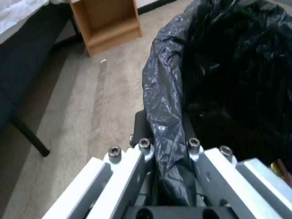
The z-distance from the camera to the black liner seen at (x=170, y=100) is 10 cm.
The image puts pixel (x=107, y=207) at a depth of 6 cm.
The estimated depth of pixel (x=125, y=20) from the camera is 115 cm.
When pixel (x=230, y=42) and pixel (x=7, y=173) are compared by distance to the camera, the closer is pixel (x=230, y=42).
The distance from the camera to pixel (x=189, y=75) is 17 cm.
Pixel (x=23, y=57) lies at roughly 58 cm from the camera.
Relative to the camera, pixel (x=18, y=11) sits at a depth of 55 cm.
